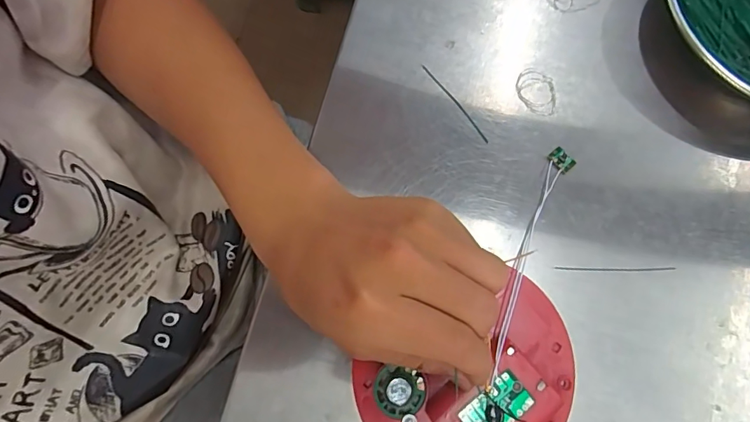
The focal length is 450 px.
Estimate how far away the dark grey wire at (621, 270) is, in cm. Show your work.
Opposite edges: (554, 269), (675, 270)
Real size ≈ 7.5 cm
Size in pixels = √((675 - 554)² + (270 - 269)²) = 121 px
Depth = focal length × real size / size in pixels = 450 × 7.5 / 121 = 27.9 cm
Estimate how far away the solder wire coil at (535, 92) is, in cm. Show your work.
Opposite edges: (535, 69), (535, 114)
Real size ≈ 3.1 cm
Size in pixels = 114 - 69 = 45 px
Depth = focal length × real size / size in pixels = 450 × 3.1 / 45 = 31.0 cm
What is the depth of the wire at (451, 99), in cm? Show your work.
Opposite edges: (422, 64), (488, 142)
Real size ≈ 7.0 cm
Size in pixels = √((488 - 422)² + (142 - 64)²) = 102 px
Depth = focal length × real size / size in pixels = 450 × 7.0 / 102 = 30.9 cm
